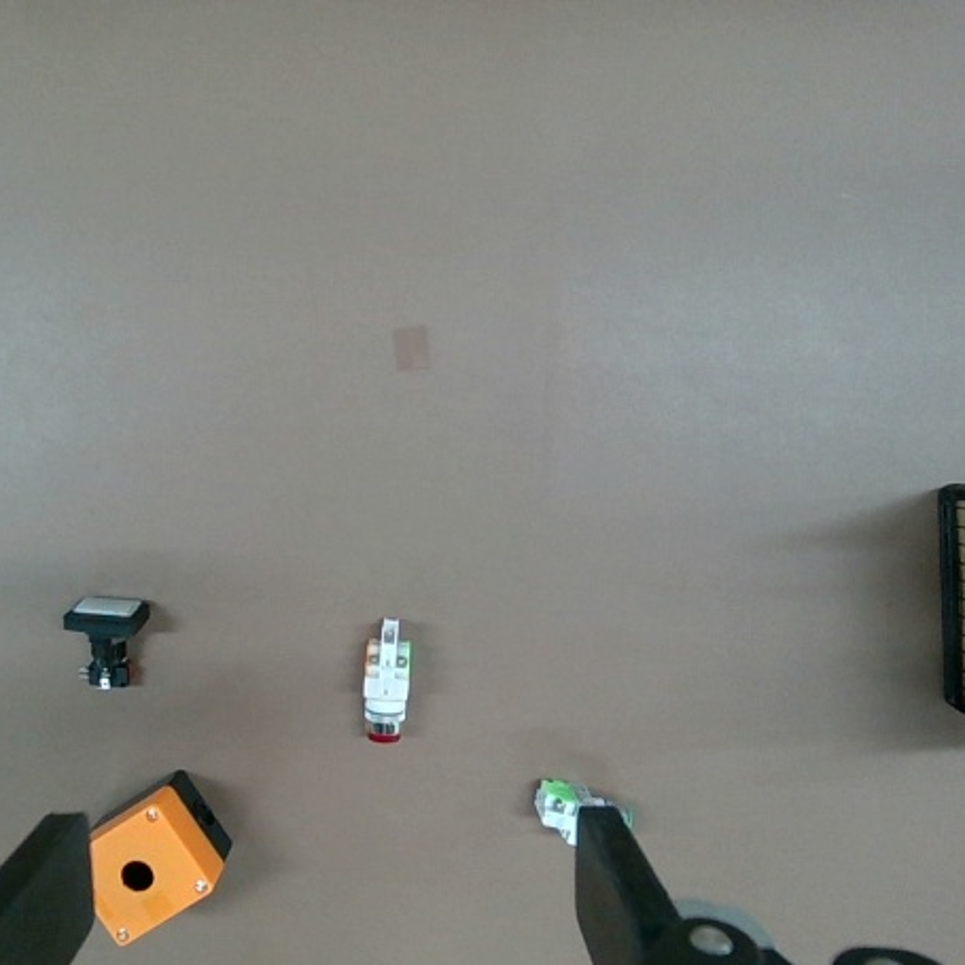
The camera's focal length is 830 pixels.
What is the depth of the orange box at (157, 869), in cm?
54.6
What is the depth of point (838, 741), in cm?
58.3
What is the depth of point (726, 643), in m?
0.579
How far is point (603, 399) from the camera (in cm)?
56.5
